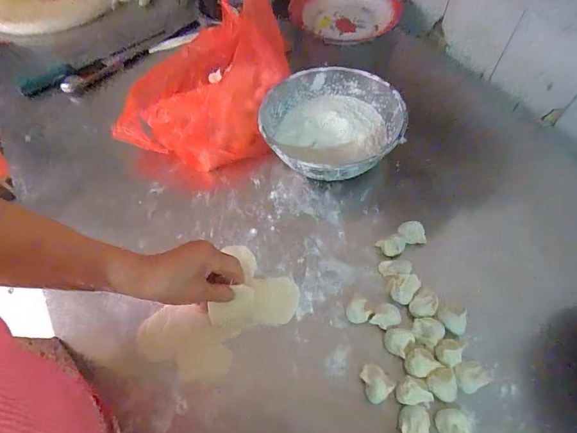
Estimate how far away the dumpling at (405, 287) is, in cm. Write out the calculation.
Edges: (389, 286), (420, 286)
Physical span ≈ 4.1 cm
Span in the image = 420 - 389 = 31 px
Focal length ≈ 370 px
Distance = focal length * physical span / span in the image = 370 * 4.1 / 31 = 48.9 cm
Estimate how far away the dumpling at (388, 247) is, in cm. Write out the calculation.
Edges: (380, 250), (405, 241)
Physical span ≈ 3.8 cm
Span in the image = sqrt((405 - 380)^2 + (250 - 241)^2) = 27 px
Distance = focal length * physical span / span in the image = 370 * 3.8 / 27 = 52.1 cm
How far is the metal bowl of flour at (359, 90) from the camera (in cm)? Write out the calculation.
Edges: (257, 121), (408, 121)
Physical span ≈ 24.6 cm
Span in the image = 408 - 257 = 151 px
Distance = focal length * physical span / span in the image = 370 * 24.6 / 151 = 60.3 cm
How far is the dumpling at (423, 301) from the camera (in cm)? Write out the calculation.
Edges: (408, 304), (439, 304)
Physical span ≈ 3.8 cm
Span in the image = 439 - 408 = 31 px
Distance = focal length * physical span / span in the image = 370 * 3.8 / 31 = 45.4 cm
